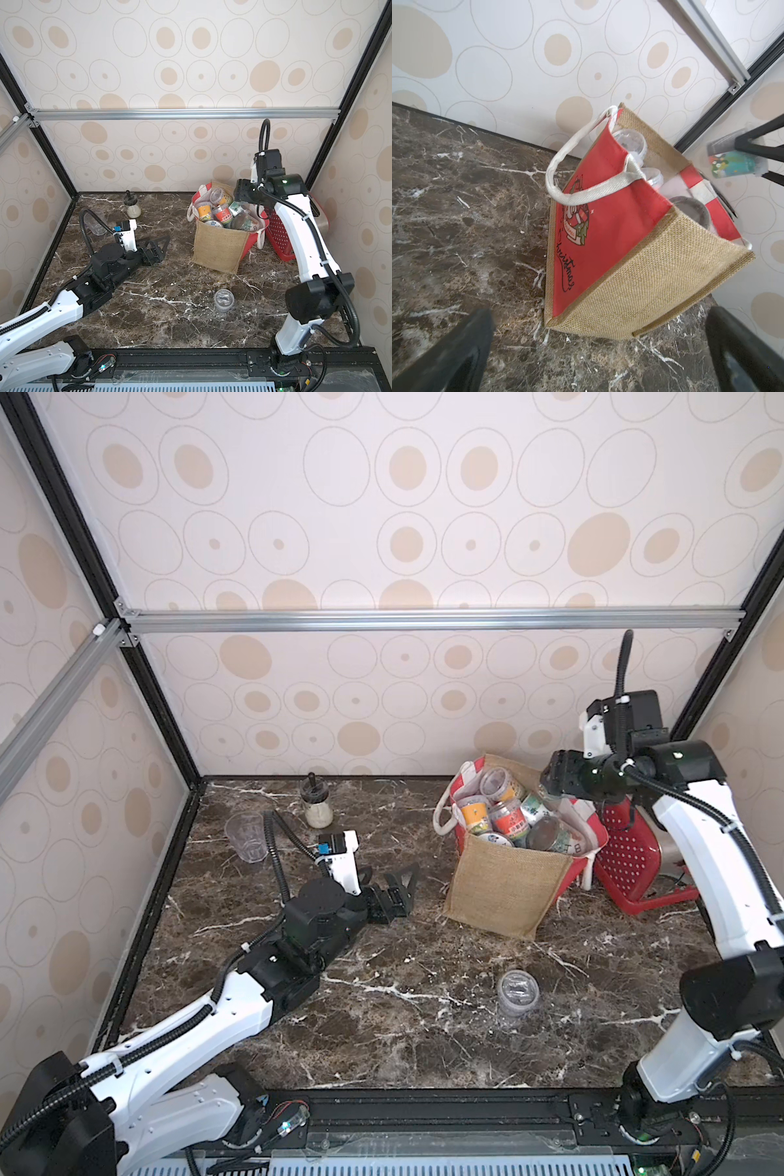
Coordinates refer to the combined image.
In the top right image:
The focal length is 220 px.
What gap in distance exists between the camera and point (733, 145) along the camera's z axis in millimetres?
277

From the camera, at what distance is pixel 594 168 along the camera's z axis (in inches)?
11.37

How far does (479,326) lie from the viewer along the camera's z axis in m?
0.088

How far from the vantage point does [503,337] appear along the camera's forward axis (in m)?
0.286

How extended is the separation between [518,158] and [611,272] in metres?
0.361

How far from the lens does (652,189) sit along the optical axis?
0.214 m

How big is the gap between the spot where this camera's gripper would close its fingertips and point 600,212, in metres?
0.196

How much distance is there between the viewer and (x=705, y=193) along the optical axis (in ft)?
1.312

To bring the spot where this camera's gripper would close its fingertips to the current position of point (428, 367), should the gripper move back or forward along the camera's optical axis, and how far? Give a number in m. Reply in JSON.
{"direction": "back", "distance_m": 0.029}

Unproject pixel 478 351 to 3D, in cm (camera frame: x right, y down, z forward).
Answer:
(-4.2, 5.7, 8.8)

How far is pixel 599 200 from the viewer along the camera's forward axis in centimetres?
28.8

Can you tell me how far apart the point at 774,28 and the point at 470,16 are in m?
0.744

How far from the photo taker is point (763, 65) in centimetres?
61.8

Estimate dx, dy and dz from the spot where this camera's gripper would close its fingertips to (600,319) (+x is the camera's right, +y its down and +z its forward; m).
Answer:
(0.014, 0.113, 0.214)

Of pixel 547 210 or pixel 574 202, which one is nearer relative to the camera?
pixel 574 202

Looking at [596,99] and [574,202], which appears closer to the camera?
[574,202]

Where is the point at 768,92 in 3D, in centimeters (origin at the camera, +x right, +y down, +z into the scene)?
(53.7, -28.8, 62.1)

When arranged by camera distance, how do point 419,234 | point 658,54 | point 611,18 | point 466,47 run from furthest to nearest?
point 658,54
point 611,18
point 466,47
point 419,234

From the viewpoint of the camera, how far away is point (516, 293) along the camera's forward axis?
328 millimetres

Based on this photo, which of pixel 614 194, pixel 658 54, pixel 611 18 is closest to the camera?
pixel 614 194

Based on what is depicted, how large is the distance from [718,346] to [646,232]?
5.63 inches

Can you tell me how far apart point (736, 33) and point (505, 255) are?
0.730 meters

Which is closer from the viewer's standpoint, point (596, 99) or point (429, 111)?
point (429, 111)

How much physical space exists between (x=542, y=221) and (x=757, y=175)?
1.193 ft

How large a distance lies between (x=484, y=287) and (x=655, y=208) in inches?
9.94

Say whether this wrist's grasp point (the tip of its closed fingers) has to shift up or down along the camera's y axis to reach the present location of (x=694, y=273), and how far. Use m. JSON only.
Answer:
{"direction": "down", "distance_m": 0.042}

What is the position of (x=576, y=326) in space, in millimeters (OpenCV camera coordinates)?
(-15, 175, 315)
